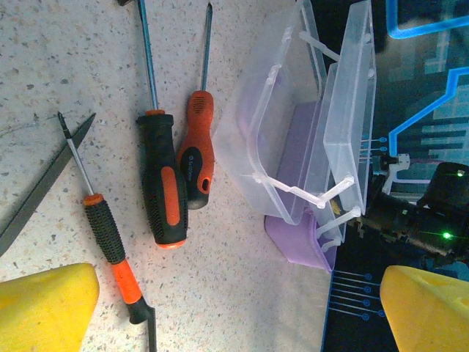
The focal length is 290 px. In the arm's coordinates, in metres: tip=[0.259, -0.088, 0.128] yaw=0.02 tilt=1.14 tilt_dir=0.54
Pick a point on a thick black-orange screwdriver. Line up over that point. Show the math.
Thick black-orange screwdriver: pixel (162, 183)
Spot straight below the gripper: (42, 240)
Error right in the image ≈ 0.064 m
Error up in the image ≈ 0.029 m
Image right, in the arm's axes = (cos(yaw), sin(yaw)) = (cos(0.02), sin(0.02)) = (1.000, 0.020)
Image up, in the arm's axes = (-sin(yaw), cos(yaw)) = (-0.020, 1.000)
Move = error right × image right + error up × image up = 0.064 × (1.000, 0.020) + 0.029 × (-0.020, 1.000) = (0.063, 0.030) m
New position = tip + move = (0.259, -0.088) + (0.063, 0.030) = (0.322, -0.058) m
Distance to move = √(0.063² + 0.030²) = 0.070 m
Lined up before the move (within 0.02 m)? 0.070 ≥ 0.02, so no
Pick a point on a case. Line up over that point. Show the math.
Case: pixel (293, 146)
Spot straight below the gripper: (42, 240)
Error right in the image ≈ 0.362 m
Error up in the image ≈ 0.080 m
Image right, in the arm's axes = (cos(yaw), sin(yaw)) = (cos(0.02), sin(0.02)) = (1.000, 0.020)
Image up, in the arm's axes = (-sin(yaw), cos(yaw)) = (-0.020, 1.000)
Move = error right × image right + error up × image up = 0.362 × (1.000, 0.020) + 0.080 × (-0.020, 1.000) = (0.360, 0.087) m
New position = tip + move = (0.259, -0.088) + (0.360, 0.087) = (0.619, -0.001) m
Distance to move = √(0.360² + 0.087²) = 0.370 m
Lined up before the move (within 0.02 m)? 0.370 ≥ 0.02, so no
